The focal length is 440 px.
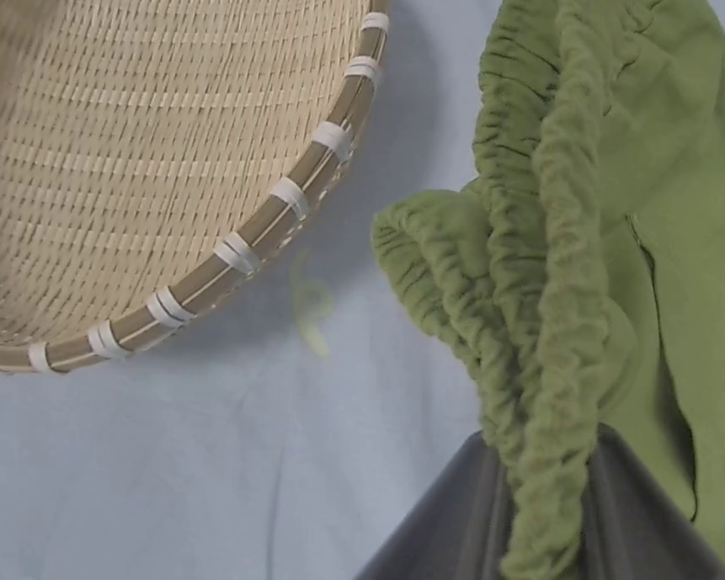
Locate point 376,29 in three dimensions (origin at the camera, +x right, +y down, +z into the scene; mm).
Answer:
(0, -105, 164)

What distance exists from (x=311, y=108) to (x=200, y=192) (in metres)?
0.073

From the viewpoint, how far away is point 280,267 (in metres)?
0.233

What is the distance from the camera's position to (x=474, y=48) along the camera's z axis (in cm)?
25.1

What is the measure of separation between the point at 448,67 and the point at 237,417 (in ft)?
0.752

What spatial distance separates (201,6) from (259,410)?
23.2 centimetres

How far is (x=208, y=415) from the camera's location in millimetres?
223

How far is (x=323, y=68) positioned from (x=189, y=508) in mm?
231

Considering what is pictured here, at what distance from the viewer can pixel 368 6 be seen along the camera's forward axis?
17.0 centimetres

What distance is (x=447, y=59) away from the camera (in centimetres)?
25.0

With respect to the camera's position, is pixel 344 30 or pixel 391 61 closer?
pixel 344 30

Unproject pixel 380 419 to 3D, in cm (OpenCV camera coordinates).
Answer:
(0.6, 6.3, 22.0)

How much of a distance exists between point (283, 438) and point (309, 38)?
20.9 centimetres

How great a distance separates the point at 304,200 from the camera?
0.522ft

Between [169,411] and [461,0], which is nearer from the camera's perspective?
[169,411]

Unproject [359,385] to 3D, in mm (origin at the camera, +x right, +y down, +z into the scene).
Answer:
(-2, 47, 223)

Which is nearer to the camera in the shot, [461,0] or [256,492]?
[256,492]

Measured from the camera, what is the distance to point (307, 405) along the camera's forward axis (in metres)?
0.222

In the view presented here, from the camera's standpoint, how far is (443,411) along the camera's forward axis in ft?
0.717

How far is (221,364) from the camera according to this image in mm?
227

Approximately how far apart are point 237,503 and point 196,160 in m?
0.172
